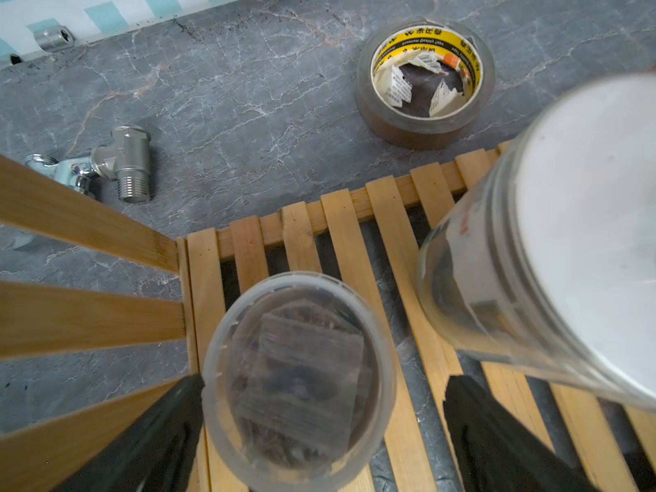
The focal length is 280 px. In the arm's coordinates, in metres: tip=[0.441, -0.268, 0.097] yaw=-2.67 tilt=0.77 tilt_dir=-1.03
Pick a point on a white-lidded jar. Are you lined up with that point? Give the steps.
White-lidded jar: at (604, 238)
Spot straight below the gripper: (320, 392)
Error right in the picture ≈ 0.073 m
Error up in the picture ≈ 0.039 m
Picture right, in the arm's axes = (cos(yaw), sin(yaw)) = (cos(-2.67), sin(-2.67)) = (-0.891, -0.454)
Picture up, in the arm's axes = (-sin(yaw), cos(yaw)) = (0.454, -0.891)
Move = error right · picture right + error up · picture up = 0.073 · (-0.891, -0.454) + 0.039 · (0.454, -0.891) = (-0.047, -0.068) m
Goal = tip + move = (0.441, -0.268) + (-0.047, -0.068) = (0.394, -0.336) m
Length of the move = √((-0.047)² + (-0.068)²) = 0.083 m
Lined up (within 0.02 m)? 0.083 ≥ 0.02, so no
